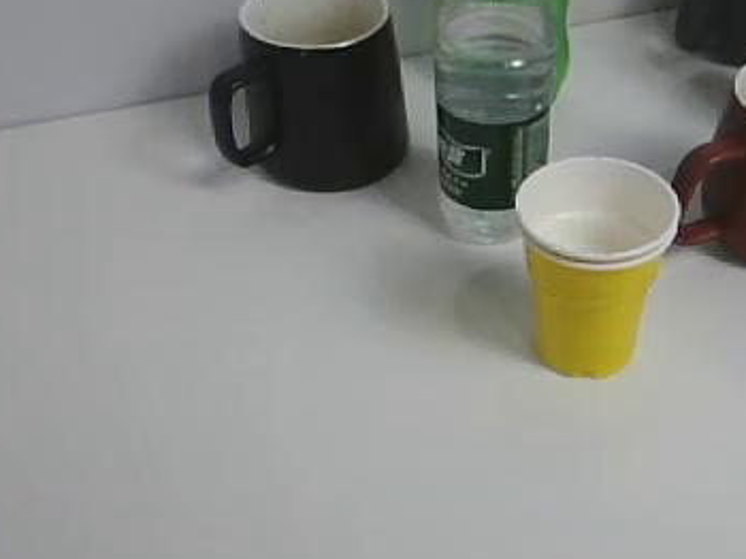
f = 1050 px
need width of the yellow cup near (591, 267)
(Unit: cm) -> 5.8
In the real world, how long is the yellow cup near (591, 267), in cm? -> 9.8
depth of the yellow cup near (591, 267)
(Unit: cm) -> 43.4
